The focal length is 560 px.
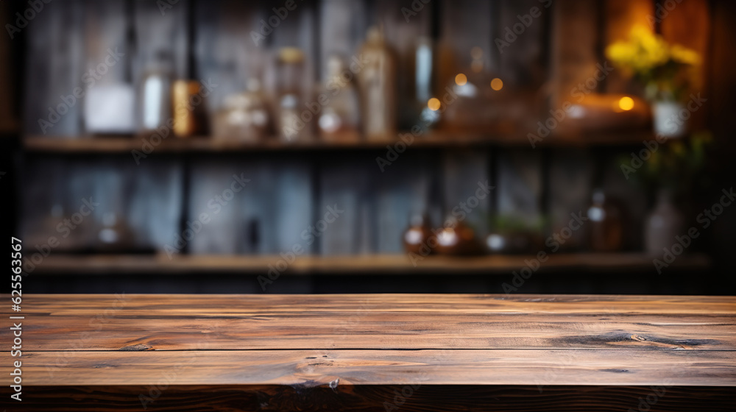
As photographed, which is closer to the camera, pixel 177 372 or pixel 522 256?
pixel 177 372

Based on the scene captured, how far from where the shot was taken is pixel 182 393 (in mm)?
447

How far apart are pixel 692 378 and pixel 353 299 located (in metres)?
0.46

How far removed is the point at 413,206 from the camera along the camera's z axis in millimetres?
1961

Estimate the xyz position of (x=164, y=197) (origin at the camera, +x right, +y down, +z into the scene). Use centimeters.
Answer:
(-72, -3, 198)

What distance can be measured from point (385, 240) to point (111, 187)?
0.98m

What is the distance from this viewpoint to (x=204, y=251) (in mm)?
1992

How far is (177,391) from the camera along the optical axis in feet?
1.46

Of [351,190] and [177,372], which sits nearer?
[177,372]

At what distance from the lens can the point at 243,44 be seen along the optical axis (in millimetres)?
1937

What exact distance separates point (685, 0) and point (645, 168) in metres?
0.60

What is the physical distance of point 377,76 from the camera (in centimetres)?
178

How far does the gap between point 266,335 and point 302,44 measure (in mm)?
1494

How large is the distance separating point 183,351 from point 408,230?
137 cm

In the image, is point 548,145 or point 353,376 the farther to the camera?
point 548,145

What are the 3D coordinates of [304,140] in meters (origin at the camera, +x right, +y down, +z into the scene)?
(-0.20, -0.21, 1.77)

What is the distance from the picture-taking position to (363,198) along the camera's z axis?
1.98 meters

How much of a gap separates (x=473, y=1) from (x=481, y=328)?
1542 mm

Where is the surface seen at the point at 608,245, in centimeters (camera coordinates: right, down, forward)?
(80, 13, 185)

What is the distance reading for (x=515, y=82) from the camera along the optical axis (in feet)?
6.19

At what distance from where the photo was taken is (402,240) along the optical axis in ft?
6.22
